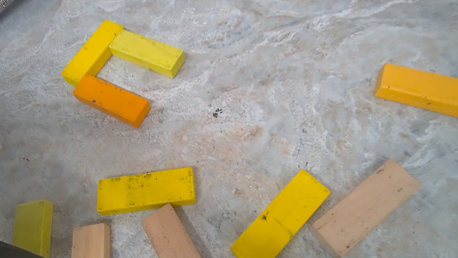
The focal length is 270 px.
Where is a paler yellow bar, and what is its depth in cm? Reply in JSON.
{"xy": [127, 194], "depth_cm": 24.6}
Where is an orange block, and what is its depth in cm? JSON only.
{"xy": [116, 102], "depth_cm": 29.0}
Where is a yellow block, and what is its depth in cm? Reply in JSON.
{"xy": [290, 210], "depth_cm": 21.9}
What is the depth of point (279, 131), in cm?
26.7
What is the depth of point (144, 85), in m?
0.314
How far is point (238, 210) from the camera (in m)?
0.240
